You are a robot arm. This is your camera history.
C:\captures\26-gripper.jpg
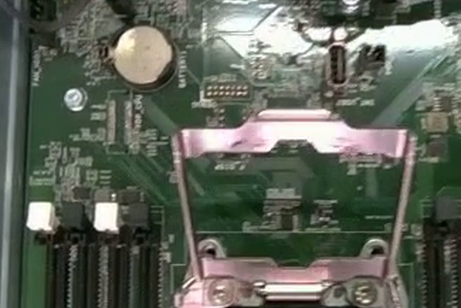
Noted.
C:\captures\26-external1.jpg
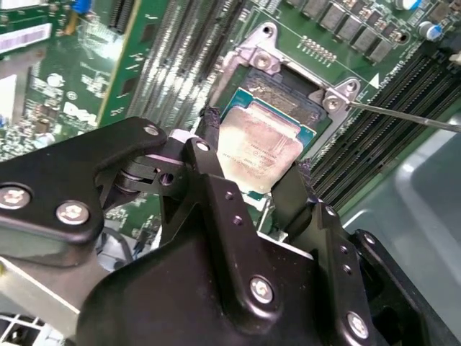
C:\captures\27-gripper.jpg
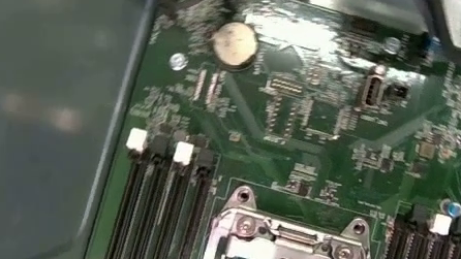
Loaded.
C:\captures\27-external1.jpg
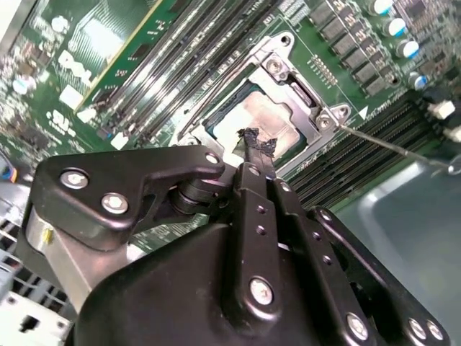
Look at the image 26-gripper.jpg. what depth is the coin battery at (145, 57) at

7.4 inches

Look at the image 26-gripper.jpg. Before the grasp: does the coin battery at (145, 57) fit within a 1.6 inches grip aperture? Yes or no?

Yes

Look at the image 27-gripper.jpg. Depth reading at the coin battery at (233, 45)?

7.3 inches

